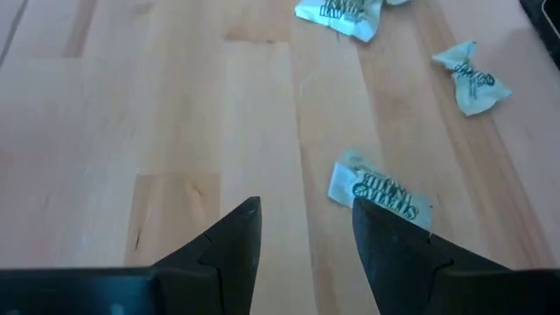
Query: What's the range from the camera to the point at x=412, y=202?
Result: roughly 13.8 centimetres
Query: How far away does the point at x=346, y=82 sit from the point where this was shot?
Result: roughly 17.8 centimetres
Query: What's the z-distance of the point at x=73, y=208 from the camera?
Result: roughly 13.6 centimetres
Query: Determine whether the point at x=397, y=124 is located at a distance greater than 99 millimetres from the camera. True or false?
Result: true
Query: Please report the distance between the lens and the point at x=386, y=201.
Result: roughly 13.8 centimetres
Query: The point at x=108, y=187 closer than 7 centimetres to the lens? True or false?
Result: false
